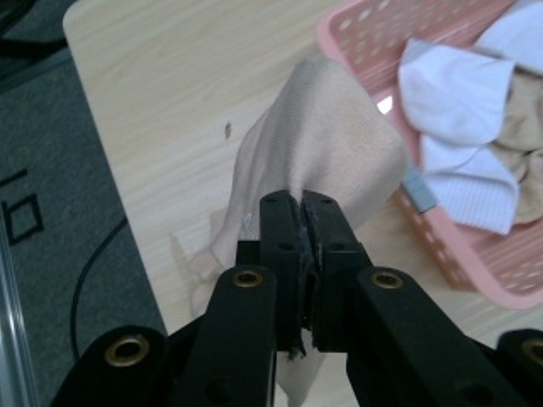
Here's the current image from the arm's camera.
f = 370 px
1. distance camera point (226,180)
It's roughly 31.3 cm from the lens.
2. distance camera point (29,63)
It's roughly 116.8 cm from the lens.
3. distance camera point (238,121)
It's roughly 32.5 cm from the lens.
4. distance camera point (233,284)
It's roughly 7.1 cm from the lens.
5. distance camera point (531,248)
It's roughly 26.5 cm from the lens.
